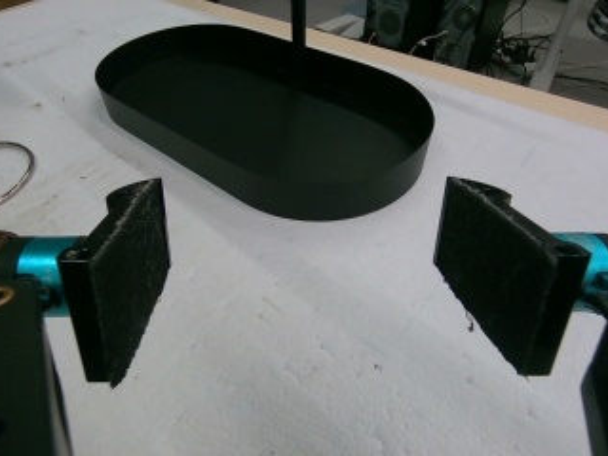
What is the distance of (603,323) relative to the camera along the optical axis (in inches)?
8.03

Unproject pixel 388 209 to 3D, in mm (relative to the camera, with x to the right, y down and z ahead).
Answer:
(51, -11, 259)

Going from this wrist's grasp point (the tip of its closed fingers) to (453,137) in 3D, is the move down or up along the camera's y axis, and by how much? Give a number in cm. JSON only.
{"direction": "up", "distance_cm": 7.3}

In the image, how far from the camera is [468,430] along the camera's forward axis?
170 mm

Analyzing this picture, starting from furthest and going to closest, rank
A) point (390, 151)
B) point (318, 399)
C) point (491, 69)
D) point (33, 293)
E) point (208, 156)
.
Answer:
1. point (491, 69)
2. point (390, 151)
3. point (208, 156)
4. point (318, 399)
5. point (33, 293)

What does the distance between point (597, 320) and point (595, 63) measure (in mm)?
1957

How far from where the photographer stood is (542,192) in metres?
0.269

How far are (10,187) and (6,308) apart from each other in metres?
0.271

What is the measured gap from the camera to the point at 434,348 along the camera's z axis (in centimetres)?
19.4

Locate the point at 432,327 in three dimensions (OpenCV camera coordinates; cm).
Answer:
(6.0, 4.7, 20.2)

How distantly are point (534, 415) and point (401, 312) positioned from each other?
6.6cm

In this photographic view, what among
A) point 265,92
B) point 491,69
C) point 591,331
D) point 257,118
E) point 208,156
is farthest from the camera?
point 491,69

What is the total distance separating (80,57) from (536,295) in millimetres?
490

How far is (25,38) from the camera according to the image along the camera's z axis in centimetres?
47.1

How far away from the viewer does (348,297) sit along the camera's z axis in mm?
214

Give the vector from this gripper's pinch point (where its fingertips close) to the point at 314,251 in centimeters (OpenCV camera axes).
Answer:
(0.6, 0.7, 12.3)

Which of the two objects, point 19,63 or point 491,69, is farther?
point 491,69

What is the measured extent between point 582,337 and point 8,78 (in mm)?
515

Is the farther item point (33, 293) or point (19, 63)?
point (19, 63)

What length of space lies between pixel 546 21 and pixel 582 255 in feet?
7.729

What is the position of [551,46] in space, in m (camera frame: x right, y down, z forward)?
(0.854, -0.629, 1.496)

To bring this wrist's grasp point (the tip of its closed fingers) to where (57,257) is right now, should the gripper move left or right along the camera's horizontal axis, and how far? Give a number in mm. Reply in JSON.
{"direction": "left", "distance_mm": 44}

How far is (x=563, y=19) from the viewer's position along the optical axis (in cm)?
143.7

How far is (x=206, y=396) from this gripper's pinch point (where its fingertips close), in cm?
10.2

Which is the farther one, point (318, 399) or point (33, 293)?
point (318, 399)

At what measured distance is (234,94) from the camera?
1.185ft

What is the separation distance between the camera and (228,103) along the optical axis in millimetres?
349
